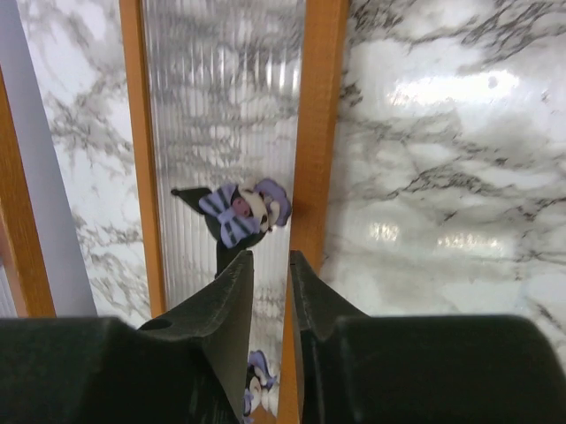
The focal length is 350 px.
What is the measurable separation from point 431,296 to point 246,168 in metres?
0.15

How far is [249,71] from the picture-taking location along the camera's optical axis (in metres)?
0.23

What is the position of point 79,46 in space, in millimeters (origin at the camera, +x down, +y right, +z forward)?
(-171, -210, 350)

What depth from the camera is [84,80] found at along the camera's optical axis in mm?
362

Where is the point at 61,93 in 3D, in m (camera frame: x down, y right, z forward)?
(-0.140, -0.260, 0.398)

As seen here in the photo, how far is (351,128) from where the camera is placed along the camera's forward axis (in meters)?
0.20

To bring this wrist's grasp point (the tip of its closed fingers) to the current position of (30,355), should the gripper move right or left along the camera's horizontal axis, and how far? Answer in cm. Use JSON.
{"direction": "left", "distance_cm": 1.8}

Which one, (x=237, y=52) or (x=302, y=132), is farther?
(x=237, y=52)

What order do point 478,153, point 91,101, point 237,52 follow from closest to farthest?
point 478,153, point 237,52, point 91,101

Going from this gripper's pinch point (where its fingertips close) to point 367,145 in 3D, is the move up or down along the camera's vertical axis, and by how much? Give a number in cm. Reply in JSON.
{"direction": "up", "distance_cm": 5.9}

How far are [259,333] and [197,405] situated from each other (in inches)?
9.70

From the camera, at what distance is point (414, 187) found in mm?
190

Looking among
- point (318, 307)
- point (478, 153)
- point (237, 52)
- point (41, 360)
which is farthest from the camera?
point (237, 52)

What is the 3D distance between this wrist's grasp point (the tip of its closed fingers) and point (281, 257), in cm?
11.3

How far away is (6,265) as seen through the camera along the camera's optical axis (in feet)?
0.40

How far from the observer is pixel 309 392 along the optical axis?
5.9 cm

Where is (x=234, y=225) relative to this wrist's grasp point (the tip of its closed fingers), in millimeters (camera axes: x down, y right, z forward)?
(-14, -19, 27)

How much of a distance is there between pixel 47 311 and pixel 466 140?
19.8 centimetres

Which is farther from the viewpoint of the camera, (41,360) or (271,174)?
(271,174)

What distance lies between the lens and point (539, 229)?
0.527 ft

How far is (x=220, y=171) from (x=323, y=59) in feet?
0.42

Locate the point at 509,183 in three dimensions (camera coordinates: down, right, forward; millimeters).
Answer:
(-15, 106, 163)

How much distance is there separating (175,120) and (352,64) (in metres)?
0.16

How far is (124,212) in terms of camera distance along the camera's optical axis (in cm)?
38.7

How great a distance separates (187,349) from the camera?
0.174 ft

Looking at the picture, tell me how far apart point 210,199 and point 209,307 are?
0.323 ft

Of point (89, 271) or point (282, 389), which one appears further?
point (89, 271)
